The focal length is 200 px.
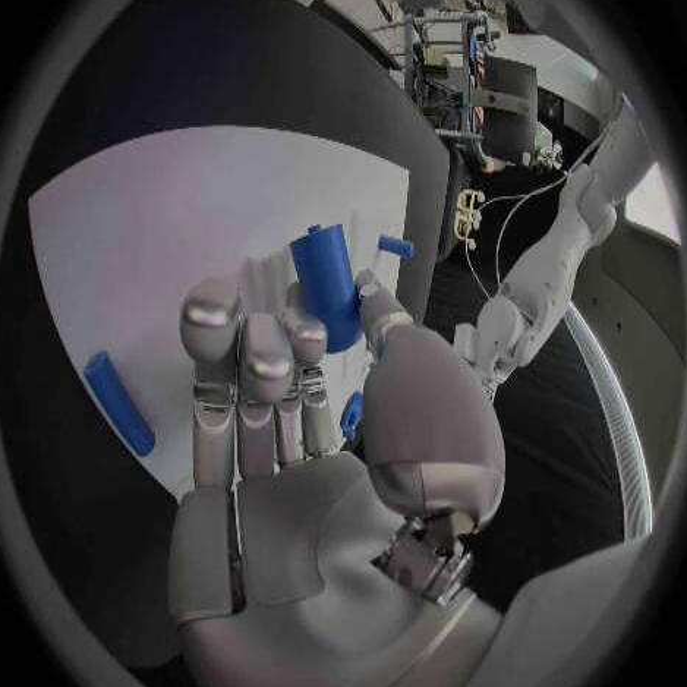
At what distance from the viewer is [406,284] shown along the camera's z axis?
16.11 inches

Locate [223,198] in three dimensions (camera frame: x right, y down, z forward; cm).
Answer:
(-6.4, -6.3, 8.3)

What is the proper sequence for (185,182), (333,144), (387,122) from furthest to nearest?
(387,122) → (333,144) → (185,182)

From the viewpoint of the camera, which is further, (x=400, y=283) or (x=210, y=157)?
(x=400, y=283)

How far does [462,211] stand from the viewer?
4.278ft

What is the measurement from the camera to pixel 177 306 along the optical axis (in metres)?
0.083

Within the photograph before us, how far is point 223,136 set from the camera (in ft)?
0.226

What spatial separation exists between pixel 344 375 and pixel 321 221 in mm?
167

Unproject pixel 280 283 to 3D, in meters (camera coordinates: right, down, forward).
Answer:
(-0.046, -0.035, 0.136)

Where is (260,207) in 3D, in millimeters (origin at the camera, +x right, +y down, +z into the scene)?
(-51, -67, 103)

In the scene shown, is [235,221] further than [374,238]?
No

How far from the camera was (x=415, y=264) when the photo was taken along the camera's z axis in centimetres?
42.1

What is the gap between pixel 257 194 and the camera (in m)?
0.098

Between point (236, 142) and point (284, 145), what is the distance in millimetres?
34

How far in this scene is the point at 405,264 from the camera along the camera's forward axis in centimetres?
36.0

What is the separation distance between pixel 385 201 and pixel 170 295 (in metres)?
0.237

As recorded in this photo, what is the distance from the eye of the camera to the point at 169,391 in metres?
0.089

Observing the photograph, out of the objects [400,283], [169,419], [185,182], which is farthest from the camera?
[400,283]

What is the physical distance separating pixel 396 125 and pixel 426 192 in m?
0.208

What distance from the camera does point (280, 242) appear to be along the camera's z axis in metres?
0.124

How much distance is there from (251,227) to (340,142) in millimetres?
105

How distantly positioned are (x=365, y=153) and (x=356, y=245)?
0.259ft

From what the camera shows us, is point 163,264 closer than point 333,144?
Yes
